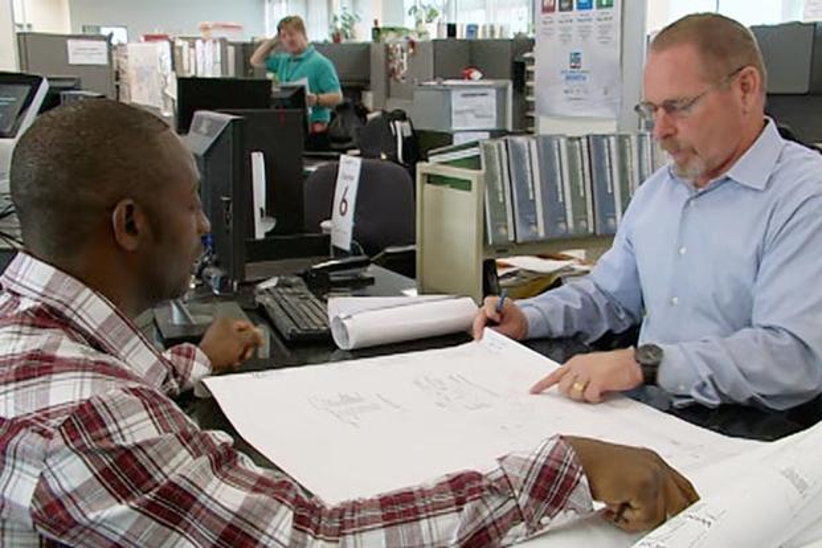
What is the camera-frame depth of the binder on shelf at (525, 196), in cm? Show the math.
Edges: (518, 136), (528, 242)
Actual span across the line of sight: about 22.6 cm
Span in the image = sqrt((528 - 518)^2 + (242 - 136)^2) = 106 px
Focal length: about 890 px
Distance = focal length * actual span / span in the image = 890 * 22.6 / 106 = 189.8 cm
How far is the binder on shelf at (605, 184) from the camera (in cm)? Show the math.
Edges: (600, 134), (608, 235)
Actual span across the line of sight: about 22.8 cm
Span in the image = sqrt((608 - 600)^2 + (235 - 134)^2) = 101 px
Distance = focal length * actual span / span in the image = 890 * 22.8 / 101 = 200.9 cm
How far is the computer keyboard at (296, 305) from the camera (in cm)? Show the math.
Edges: (269, 279), (320, 341)
Actual span across the line of sight: about 14.5 cm
Span in the image = sqrt((320 - 269)^2 + (341 - 279)^2) = 80 px
Distance = focal length * actual span / span in the image = 890 * 14.5 / 80 = 161.3 cm
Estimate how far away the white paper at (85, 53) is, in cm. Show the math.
Edges: (66, 51), (108, 51)
Actual span across the line of sight: about 23.7 cm
Span in the image = 108 - 66 = 42 px
Distance = focal length * actual span / span in the image = 890 * 23.7 / 42 = 502.2 cm
